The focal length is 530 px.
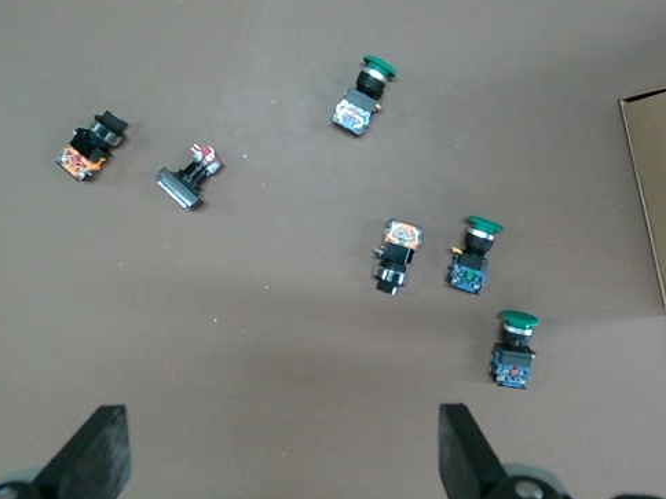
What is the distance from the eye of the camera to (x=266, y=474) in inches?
24.15

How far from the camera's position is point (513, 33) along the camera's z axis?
57.1cm

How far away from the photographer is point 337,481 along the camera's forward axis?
61.6 centimetres

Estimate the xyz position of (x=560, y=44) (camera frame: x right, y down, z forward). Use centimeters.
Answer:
(24.7, -22.3, 57.4)

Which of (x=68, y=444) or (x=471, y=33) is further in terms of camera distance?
(x=471, y=33)

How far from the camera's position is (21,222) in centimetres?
57.9

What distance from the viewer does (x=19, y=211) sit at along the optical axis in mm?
578

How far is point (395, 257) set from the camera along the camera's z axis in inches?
22.45

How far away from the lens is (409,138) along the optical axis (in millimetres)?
580

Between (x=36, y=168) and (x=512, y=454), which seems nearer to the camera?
(x=36, y=168)

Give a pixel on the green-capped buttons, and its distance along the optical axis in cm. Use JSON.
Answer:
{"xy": [480, 252], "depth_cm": 57.4}

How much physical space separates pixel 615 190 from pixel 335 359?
0.362 m

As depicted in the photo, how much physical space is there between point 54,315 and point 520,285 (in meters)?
0.523

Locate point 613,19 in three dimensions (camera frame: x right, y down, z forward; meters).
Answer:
(0.304, -0.250, 0.572)

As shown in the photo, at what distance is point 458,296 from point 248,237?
24.2cm

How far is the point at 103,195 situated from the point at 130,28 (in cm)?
18.5

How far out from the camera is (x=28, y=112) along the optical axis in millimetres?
568

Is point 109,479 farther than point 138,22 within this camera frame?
No
